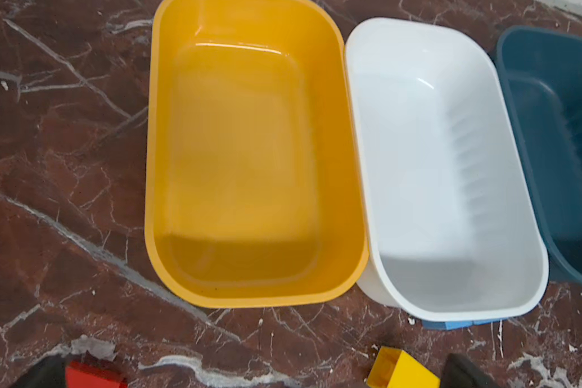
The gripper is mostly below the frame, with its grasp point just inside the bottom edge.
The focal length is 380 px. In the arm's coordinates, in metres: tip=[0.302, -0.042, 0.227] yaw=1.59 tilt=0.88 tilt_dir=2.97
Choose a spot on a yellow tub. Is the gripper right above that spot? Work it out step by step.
Yellow tub: at (240, 131)
Going straight down, the gripper lands at: (183, 346)
Gap right in the picture ≈ 0.042 m
Gap up in the picture ≈ 0.170 m
Picture right, in the arm's axes = (cos(yaw), sin(yaw)) = (cos(1.59), sin(1.59)) = (-0.019, 1.000)
Picture up, in the arm's axes = (-sin(yaw), cos(yaw)) = (-1.000, -0.019)
Move = gap right × picture right + gap up × picture up = 0.042 × (-0.019, 1.000) + 0.170 × (-1.000, -0.019) = (-0.171, 0.039) m
New position = tip + move = (0.302, -0.042) + (-0.171, 0.039) = (0.131, -0.003) m
Length of the move = √((-0.171)² + 0.039²) = 0.175 m
Lined up (within 0.02 m)? 0.175 ≥ 0.02, so no
